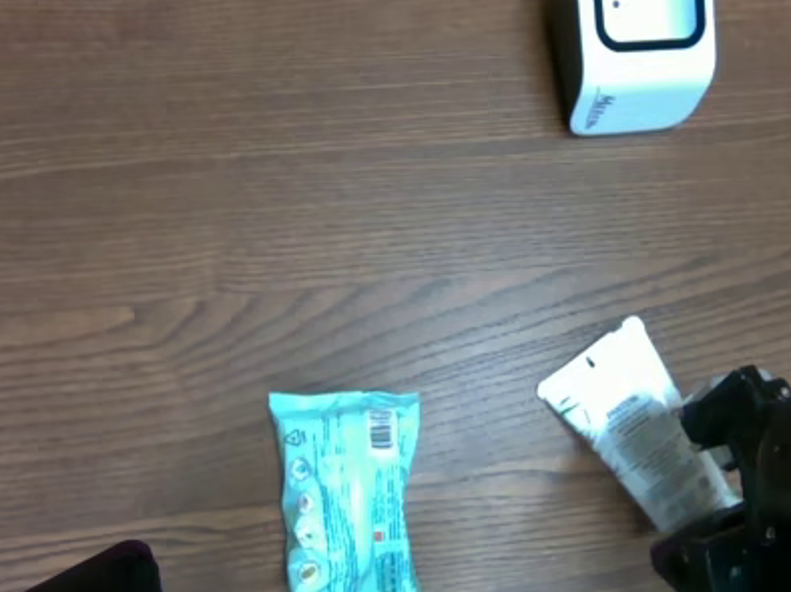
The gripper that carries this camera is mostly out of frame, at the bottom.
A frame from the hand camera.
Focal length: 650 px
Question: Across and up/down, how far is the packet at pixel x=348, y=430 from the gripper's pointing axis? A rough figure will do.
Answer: 8 centimeters to the left; 13 centimeters down.

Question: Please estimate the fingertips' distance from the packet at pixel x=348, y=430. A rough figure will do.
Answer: Roughly 28 centimeters.

